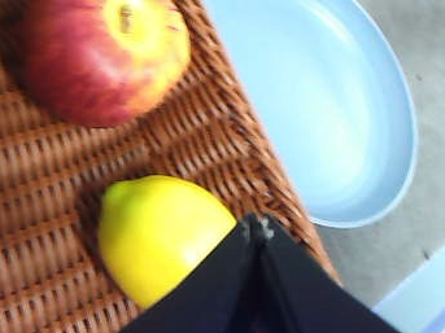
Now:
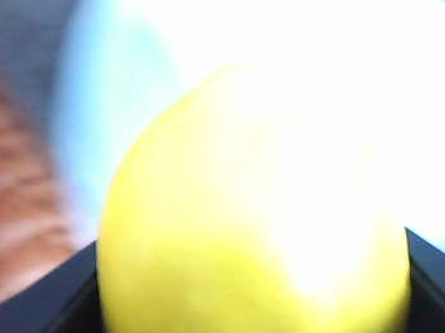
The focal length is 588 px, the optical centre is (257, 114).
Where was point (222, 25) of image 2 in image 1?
[294, 52]
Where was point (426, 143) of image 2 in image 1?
[426, 176]
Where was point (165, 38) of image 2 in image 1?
[258, 49]
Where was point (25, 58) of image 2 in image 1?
hidden
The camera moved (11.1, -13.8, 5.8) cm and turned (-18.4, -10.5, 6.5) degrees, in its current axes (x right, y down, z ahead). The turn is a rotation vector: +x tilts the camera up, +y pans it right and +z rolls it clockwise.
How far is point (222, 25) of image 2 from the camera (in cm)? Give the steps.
Same point in image 1: (294, 52)
Lens distortion: small
Corrected for the turn = (294, 52) rotated by (18.4, 10.5, -6.5) degrees = (394, -169)
Shift in y = -169 - 25 = -194 px
Pixels from centre = -169 - 114 = -283 px
Depth = (focal length * move down - pixels from centre * move ahead) / shift = (588 * (-13.8) - (-283) * 5.8) / (-194) = (-8114.4 - (-1641.4)) / (-194) = -6473 / (-194) = 33.4 cm
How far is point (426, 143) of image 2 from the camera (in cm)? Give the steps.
Same point in image 1: (426, 176)
Lens distortion: small
Corrected for the turn = (426, 176) rotated by (18.4, 10.5, -6.5) degrees = (553, -46)
Shift in y = -46 - 143 = -189 px
Pixels from centre = -46 - 114 = -160 px
Depth = (focal length * move down - pixels from centre * move ahead) / shift = (588 * (-13.8) - (-160) * 5.8) / (-189) = (-8114.4 - (-928)) / (-189) = -7186.4 / (-189) = 38.0 cm
